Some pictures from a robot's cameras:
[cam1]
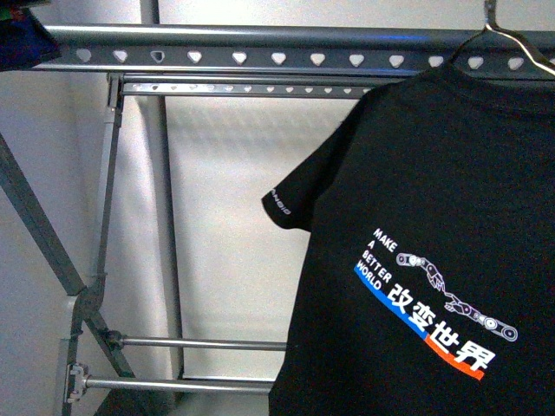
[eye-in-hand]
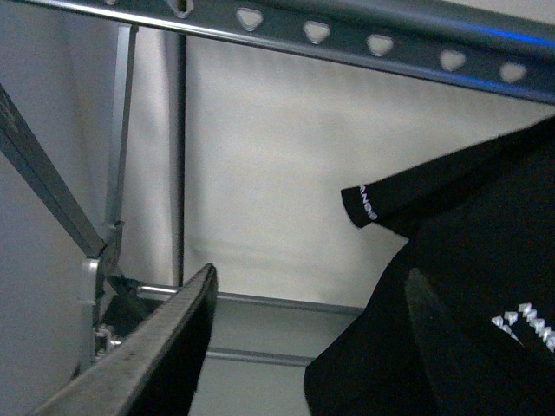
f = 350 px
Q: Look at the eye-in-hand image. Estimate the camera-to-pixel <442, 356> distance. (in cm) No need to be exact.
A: 8 centimetres
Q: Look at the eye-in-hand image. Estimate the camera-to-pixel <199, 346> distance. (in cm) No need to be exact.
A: 8 centimetres
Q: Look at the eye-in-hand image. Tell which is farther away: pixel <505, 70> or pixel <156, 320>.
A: pixel <505, 70>
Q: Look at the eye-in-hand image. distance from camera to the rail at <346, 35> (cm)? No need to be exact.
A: 26 centimetres
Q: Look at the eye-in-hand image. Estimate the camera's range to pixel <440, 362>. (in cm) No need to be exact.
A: 8 centimetres
